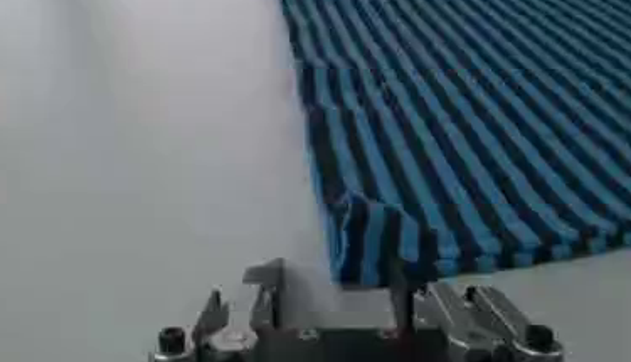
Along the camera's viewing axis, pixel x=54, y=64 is 413 mm out.
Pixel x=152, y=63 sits 409 mm from the camera.
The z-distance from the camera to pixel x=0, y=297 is 229 mm.
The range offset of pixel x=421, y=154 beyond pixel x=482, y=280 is 67 mm.
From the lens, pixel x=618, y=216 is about 245 mm away.
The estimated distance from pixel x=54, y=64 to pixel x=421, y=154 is 291 mm.
